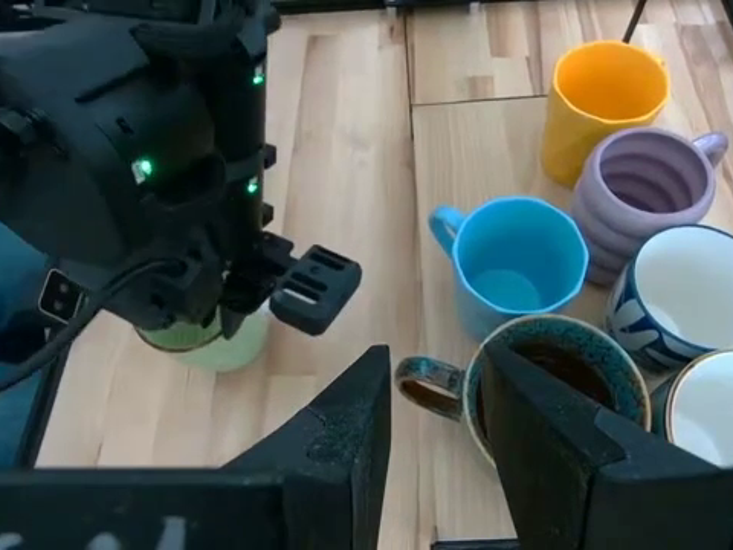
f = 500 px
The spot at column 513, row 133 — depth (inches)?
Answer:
Roughly 19.3 in.
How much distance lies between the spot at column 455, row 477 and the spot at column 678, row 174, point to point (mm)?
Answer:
I'd say 273 mm.
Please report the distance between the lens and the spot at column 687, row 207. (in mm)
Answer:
That's 344 mm.
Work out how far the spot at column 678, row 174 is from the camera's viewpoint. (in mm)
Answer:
Somewhere near 350 mm.
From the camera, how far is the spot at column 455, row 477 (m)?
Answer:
It's 0.357 m away.
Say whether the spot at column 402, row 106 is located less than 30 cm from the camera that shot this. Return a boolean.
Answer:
false
